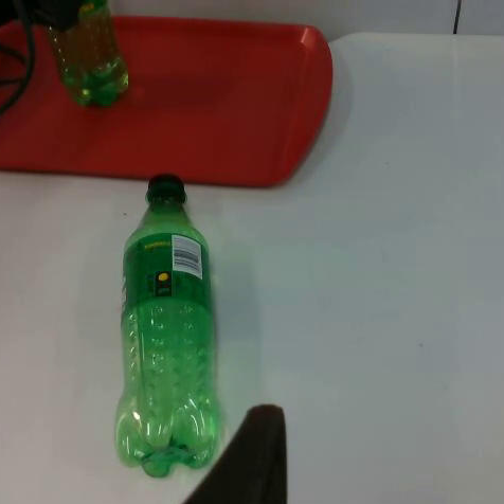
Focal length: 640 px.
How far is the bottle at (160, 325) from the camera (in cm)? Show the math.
True size ≈ 5.9 cm
Opposite edges: (122, 325), (213, 325)
Size in the image = 213 - 122 = 91 px
Depth = focal length × true size / size in the image = 640 × 5.9 / 91 = 41.5 cm
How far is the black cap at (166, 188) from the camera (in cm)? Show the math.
True size ≈ 2.8 cm
Opposite edges: (148, 187), (183, 189)
Size in the image = √((183 - 148)² + (189 - 187)²) = 35 px
Depth = focal length × true size / size in the image = 640 × 2.8 / 35 = 51.2 cm
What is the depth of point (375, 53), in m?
0.711
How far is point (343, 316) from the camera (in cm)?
48.3
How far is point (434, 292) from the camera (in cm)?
49.6
